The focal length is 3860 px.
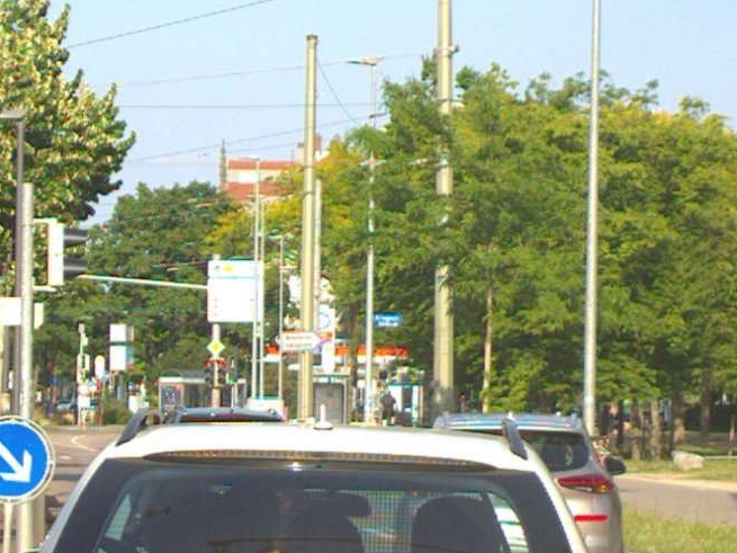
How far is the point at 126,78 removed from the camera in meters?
46.7

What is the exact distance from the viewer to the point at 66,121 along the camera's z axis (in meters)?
46.4

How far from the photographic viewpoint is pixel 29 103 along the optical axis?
46.7 meters

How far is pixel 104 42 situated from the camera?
47.3 meters
